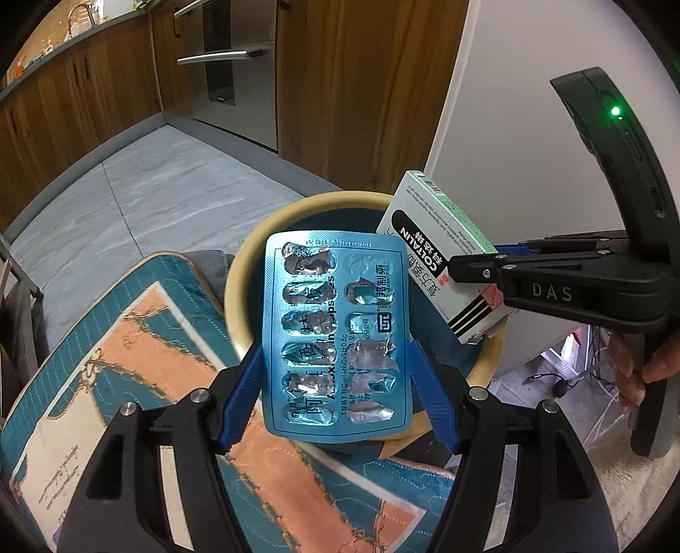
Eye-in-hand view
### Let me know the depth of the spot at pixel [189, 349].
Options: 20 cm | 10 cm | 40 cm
20 cm

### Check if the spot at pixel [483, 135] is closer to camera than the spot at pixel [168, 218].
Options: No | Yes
Yes

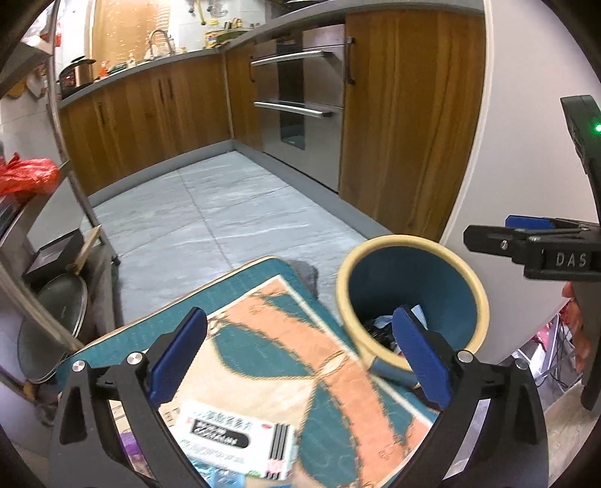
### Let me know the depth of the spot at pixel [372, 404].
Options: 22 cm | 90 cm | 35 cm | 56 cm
22 cm

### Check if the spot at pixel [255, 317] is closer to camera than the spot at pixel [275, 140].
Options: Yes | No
Yes

